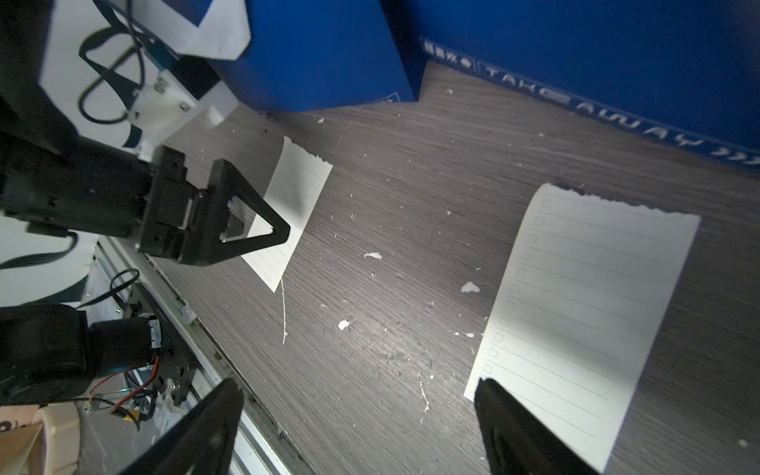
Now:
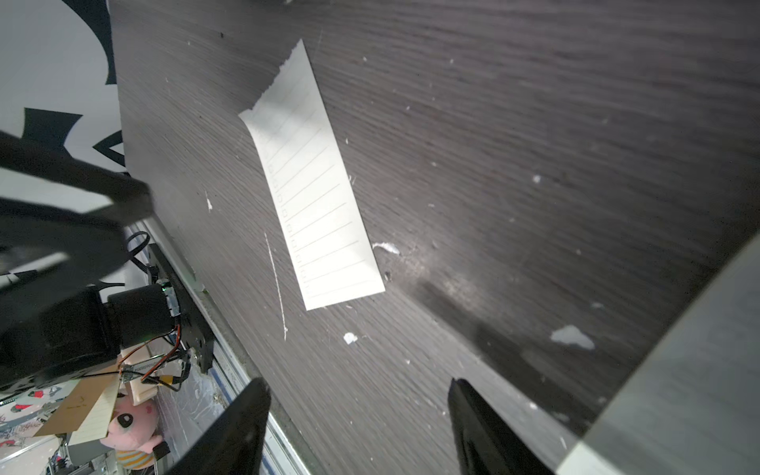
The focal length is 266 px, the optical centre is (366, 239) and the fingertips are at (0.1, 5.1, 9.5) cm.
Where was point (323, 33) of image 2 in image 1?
[340, 139]
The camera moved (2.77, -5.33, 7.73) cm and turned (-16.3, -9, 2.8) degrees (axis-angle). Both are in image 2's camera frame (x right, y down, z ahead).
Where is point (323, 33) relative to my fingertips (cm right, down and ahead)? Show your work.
Same point in image 1: (340, 139)
Lens distortion: small
With the camera's turn undone = (340, 139) rotated by (16.3, 9, -2.8) degrees = (374, 41)
Parallax in x = 374 - 323 = 51 px
Pixels from centre = 374 - 366 = 8 px
Depth = (focal length · move right - pixels from centre · move ahead) / parallax = (266 · 2.77 - 8 · 7.73) / 51 = (736.82 - 61.84) / 51 = 674.98 / 51 = 13.2 cm
Right of the camera ≈ -2.1 cm
Down from the camera ≈ -9.6 cm
Offset = (right, down, depth) - fingertips = (-2.1, -9.6, 13.2) - (0.1, 5.1, 9.5) = (-2.2, -14.7, 3.7) cm
Between the fingers? no
